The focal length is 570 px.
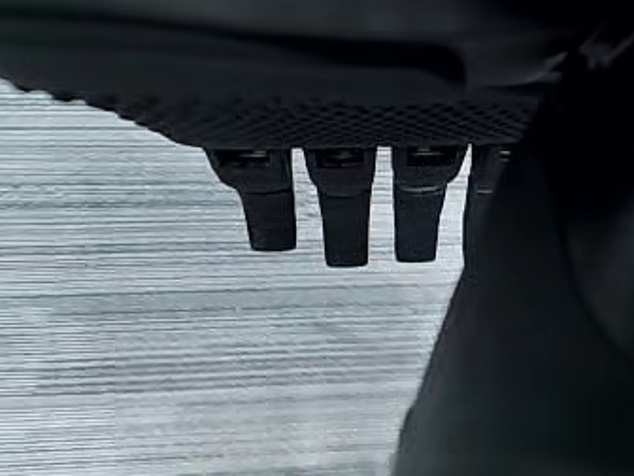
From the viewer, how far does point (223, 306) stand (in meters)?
0.624

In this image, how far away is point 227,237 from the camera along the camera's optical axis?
0.639 meters

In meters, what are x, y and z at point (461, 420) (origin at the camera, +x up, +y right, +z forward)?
(-0.023, 0.019, 0.074)

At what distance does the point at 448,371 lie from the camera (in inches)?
3.00

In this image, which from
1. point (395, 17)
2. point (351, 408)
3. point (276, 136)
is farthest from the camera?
point (351, 408)

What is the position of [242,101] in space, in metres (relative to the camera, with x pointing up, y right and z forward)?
(0.016, -0.009, 0.068)

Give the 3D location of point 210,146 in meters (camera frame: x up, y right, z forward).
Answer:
(0.014, -0.016, 0.091)

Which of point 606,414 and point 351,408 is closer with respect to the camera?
point 606,414

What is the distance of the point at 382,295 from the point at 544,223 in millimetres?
554

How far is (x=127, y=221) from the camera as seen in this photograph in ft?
2.129

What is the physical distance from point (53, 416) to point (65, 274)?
141 mm

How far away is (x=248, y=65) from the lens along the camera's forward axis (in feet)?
0.198

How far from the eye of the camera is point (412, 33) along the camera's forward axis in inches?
2.16

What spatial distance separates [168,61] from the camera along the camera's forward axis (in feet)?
0.203

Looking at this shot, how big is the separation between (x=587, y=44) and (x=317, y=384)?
57.1 centimetres

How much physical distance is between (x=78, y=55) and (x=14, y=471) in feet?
2.157

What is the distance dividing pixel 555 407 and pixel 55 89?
0.220ft

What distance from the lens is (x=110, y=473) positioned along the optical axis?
603mm

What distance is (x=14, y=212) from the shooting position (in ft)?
2.183

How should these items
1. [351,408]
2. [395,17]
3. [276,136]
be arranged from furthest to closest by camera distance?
[351,408] > [276,136] > [395,17]

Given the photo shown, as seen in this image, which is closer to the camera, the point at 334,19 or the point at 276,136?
the point at 334,19

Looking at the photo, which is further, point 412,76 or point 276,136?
point 276,136

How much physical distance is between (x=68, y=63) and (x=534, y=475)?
70mm
